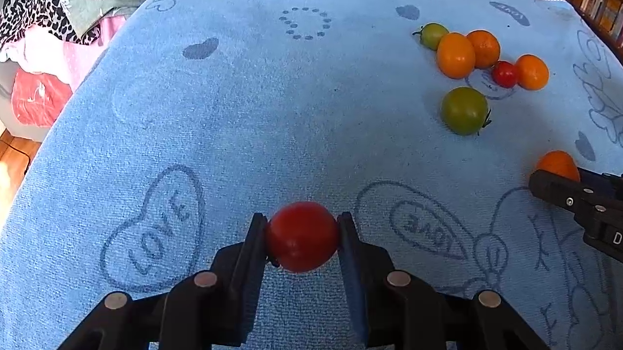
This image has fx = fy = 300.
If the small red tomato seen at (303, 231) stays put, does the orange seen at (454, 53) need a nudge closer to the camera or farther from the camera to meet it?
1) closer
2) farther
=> 1
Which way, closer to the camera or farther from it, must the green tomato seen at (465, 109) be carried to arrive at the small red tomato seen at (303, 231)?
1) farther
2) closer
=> 2
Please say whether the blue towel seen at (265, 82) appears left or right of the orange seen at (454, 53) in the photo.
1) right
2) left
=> 2
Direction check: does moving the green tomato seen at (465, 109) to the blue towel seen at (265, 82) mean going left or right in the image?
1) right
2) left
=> 2
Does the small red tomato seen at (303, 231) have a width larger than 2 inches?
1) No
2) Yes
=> 1
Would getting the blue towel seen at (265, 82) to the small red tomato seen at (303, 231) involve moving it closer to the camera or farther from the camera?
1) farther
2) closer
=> 2
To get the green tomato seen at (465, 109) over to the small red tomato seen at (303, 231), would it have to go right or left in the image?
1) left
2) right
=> 1
